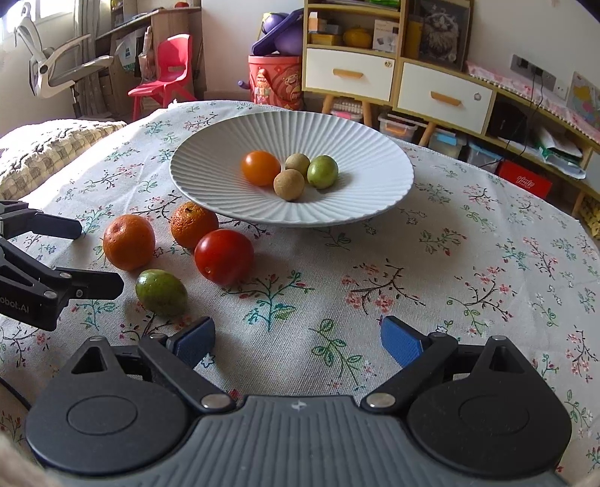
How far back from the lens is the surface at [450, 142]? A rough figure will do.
About 96 cm

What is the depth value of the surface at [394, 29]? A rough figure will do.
About 79 cm

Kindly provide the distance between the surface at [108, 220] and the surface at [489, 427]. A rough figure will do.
About 29 cm

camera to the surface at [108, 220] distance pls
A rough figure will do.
About 22 cm

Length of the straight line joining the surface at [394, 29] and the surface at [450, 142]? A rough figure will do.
About 53 cm

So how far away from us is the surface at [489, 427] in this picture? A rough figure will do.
About 4 cm

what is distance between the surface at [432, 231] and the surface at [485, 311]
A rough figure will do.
About 9 cm

